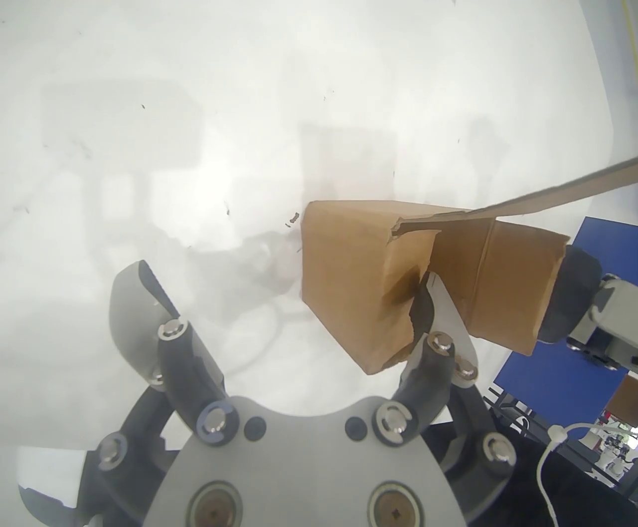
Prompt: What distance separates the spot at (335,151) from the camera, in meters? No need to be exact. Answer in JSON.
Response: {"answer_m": 0.16}

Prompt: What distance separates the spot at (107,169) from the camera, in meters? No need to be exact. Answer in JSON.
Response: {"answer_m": 0.11}

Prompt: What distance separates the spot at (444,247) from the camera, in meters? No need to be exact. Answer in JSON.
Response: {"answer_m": 0.13}

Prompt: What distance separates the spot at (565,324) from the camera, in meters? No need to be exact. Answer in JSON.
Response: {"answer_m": 0.13}

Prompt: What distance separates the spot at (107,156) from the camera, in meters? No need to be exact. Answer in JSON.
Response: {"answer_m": 0.11}

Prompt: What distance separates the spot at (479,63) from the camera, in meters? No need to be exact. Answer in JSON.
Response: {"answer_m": 0.19}

